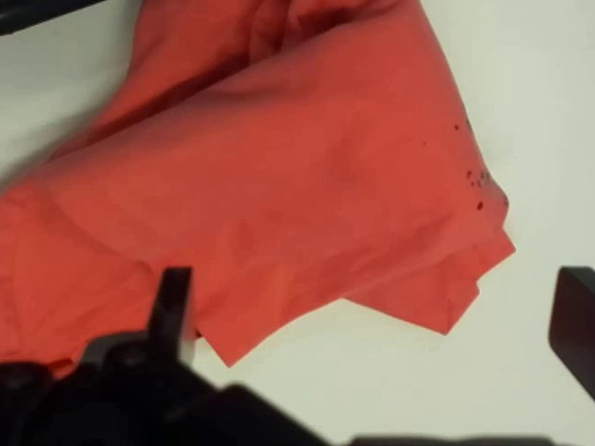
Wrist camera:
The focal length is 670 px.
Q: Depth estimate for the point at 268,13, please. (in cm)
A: 31.9 cm
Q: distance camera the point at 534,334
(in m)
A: 0.425 m
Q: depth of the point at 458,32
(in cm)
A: 36.7 cm
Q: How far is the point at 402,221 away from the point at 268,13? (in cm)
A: 12.0 cm
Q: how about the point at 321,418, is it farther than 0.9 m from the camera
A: No
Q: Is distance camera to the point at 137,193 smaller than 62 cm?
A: Yes
